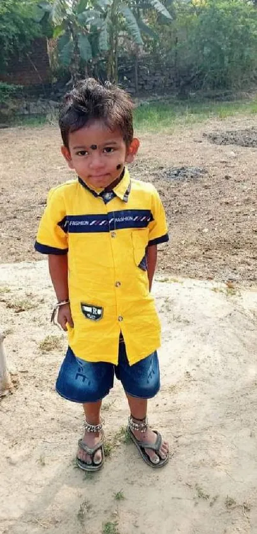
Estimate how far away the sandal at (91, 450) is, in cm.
195.9
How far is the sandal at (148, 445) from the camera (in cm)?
200.0
